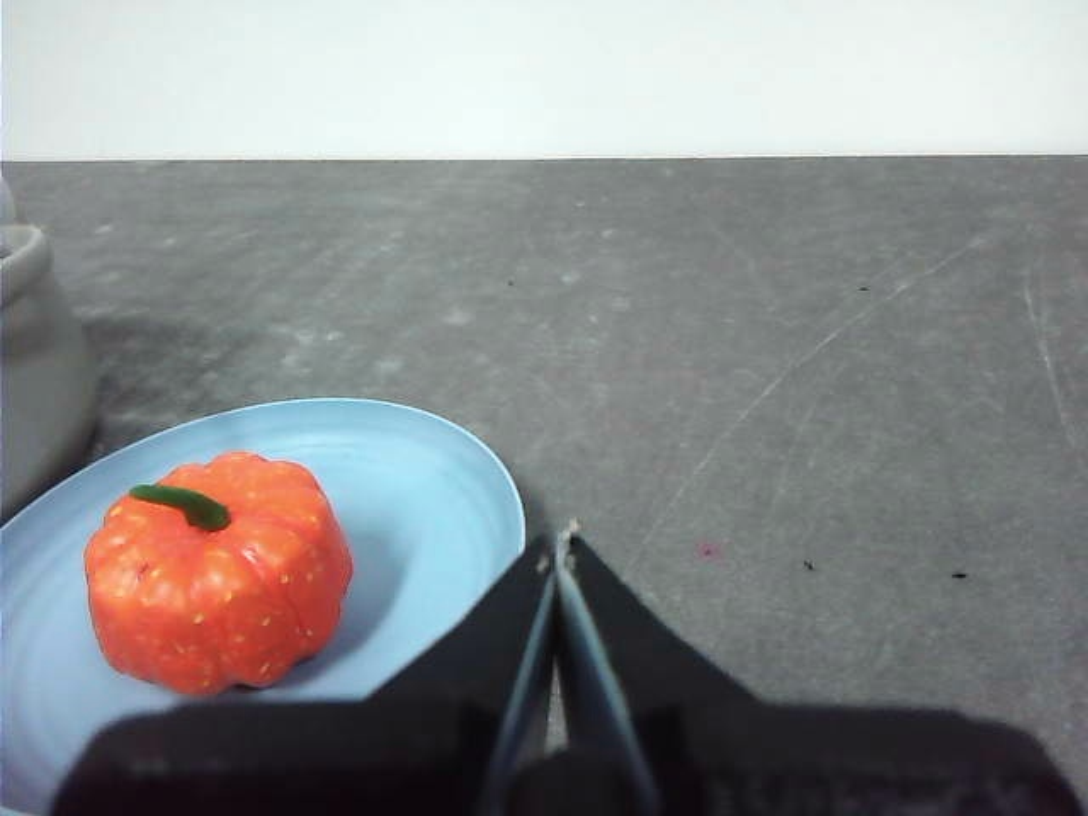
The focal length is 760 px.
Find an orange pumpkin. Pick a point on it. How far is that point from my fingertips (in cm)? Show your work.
Where the fingertips would meet: pixel (556, 553), depth ≈ 13.4 cm
Orange pumpkin: pixel (216, 565), depth ≈ 22.3 cm
Ahead = object depth - fingertip depth = 22.3 - 13.4 = 8.9 cm
Right of the fingertips ≈ -9.9 cm
Down from the fingertips ≈ 2.0 cm
Distance = √(ahead² + right² + down²) = √(8.9² + (-9.9)² + 2.0²) = 13.5 cm
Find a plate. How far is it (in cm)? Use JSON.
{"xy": [425, 500], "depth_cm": 32.0}
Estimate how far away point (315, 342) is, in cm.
44.7
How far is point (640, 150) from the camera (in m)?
0.720
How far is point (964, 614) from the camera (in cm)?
26.1
